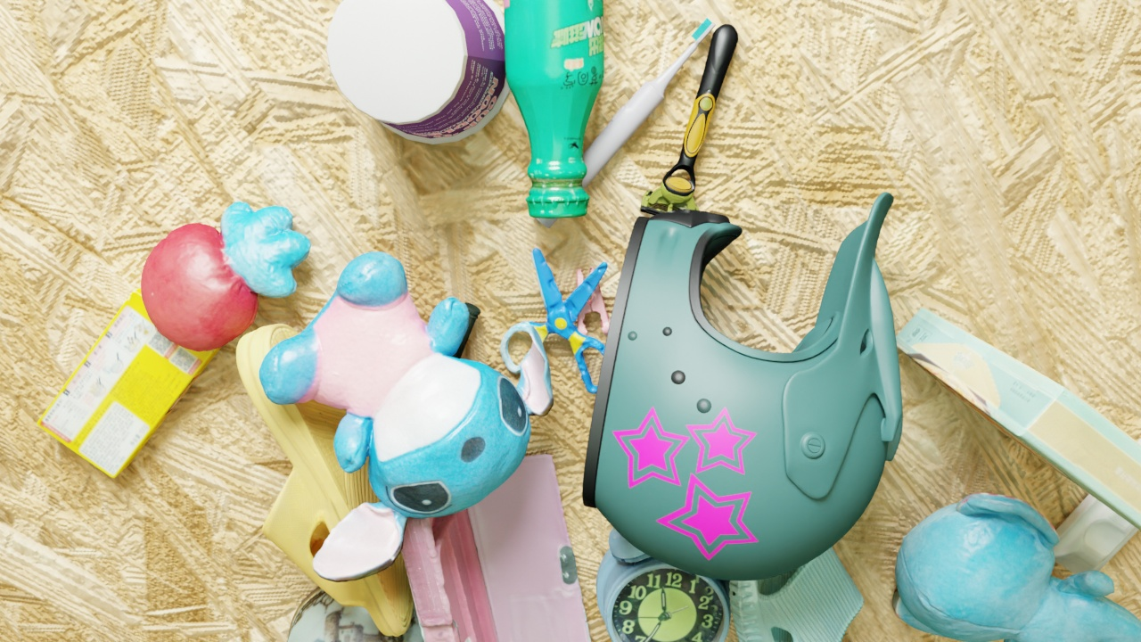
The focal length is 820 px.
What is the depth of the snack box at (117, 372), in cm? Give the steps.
Edges: (141, 297), (42, 427)
True size ≈ 13.2 cm
Size in the image = √((141 − 42)² + (427 − 297)²) = 163 px
Depth = focal length × true size / size in the image = 820 × 13.2 / 163 = 66.4 cm
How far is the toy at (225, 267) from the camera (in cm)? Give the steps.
Edges: (147, 313), (292, 216)
True size ≈ 13.2 cm
Size in the image = √((292 − 147)² + (313 − 216)²) = 174 px
Depth = focal length × true size / size in the image = 820 × 13.2 / 174 = 62.2 cm
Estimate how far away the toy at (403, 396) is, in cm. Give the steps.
Edges: (324, 579), (532, 381)
True size ≈ 20.5 cm
Size in the image = √((532 − 324)² + (579 − 381)²) = 287 px
Depth = focal length × true size / size in the image = 820 × 20.5 / 287 = 58.6 cm
